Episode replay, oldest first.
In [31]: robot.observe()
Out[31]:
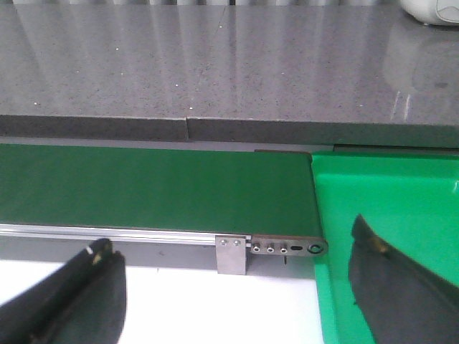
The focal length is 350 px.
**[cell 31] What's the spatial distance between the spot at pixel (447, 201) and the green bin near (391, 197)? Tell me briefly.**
The distance is about 7.6 centimetres.

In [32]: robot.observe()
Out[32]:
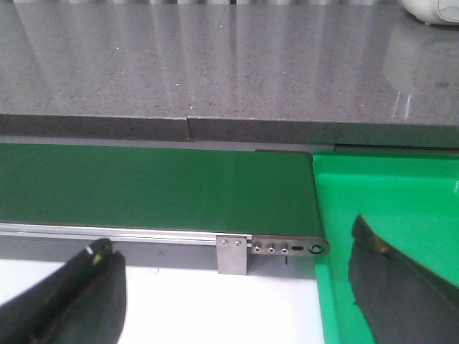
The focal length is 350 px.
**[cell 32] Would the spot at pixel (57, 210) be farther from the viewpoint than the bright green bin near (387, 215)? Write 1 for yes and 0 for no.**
0

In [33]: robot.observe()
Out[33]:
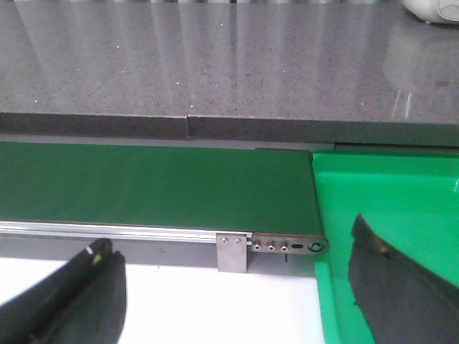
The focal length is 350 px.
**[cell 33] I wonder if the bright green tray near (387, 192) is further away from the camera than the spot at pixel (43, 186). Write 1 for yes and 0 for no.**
1

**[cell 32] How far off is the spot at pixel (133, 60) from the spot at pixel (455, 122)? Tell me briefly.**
Just about 56.2 centimetres.

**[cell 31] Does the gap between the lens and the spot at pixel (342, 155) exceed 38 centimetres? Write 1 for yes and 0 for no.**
1

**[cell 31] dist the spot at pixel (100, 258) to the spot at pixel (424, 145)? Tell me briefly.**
Roughly 53.1 centimetres.

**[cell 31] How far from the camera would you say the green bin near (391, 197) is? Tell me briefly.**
Looks like 51.9 centimetres.

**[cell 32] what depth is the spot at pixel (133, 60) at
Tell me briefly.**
I'd estimate 70.1 centimetres.

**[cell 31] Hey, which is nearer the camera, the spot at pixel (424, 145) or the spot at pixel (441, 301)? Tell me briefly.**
It looks like the spot at pixel (441, 301) is nearer.

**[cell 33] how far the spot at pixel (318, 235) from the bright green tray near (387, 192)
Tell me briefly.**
Roughly 20.4 centimetres.

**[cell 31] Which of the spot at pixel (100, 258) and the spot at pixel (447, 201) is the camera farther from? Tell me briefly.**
The spot at pixel (447, 201), by depth.

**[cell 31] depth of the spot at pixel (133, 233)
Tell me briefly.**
Depth: 39.1 centimetres.

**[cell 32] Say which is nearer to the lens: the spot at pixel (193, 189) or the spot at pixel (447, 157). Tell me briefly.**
The spot at pixel (193, 189) is in front.

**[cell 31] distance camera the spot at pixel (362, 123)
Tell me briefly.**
It's roughly 50.4 centimetres from the lens.

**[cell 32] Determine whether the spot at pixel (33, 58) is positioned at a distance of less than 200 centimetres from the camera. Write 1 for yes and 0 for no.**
1

